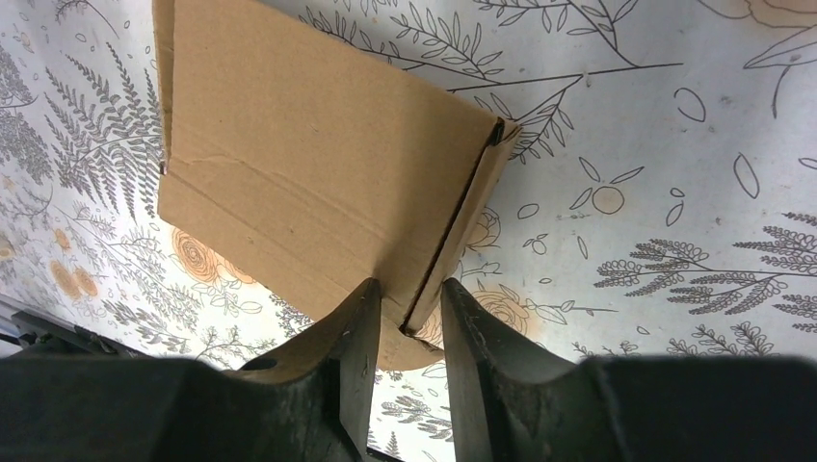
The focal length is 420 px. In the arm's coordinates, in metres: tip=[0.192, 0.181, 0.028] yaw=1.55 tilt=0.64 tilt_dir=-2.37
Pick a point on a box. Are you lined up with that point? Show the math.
Box: at (332, 167)
Going straight down, the gripper lands at: (410, 286)
Offset right in the image ≈ -0.026 m
Offset up in the image ≈ 0.042 m
Image right, in the arm's axes = (cos(yaw), sin(yaw)) = (cos(1.55), sin(1.55)) = (0.021, 1.000)
Image up, in the arm's axes = (-sin(yaw), cos(yaw)) = (-1.000, 0.021)
Move = offset right · image right + offset up · image up = -0.026 · (0.021, 1.000) + 0.042 · (-1.000, 0.021) = (-0.043, -0.025) m
New position = tip + move = (0.192, 0.181) + (-0.043, -0.025) = (0.149, 0.156) m
Length of the move = √((-0.043)² + (-0.025)²) = 0.050 m
Lined up (within 0.02 m)? 0.050 ≥ 0.02, so no
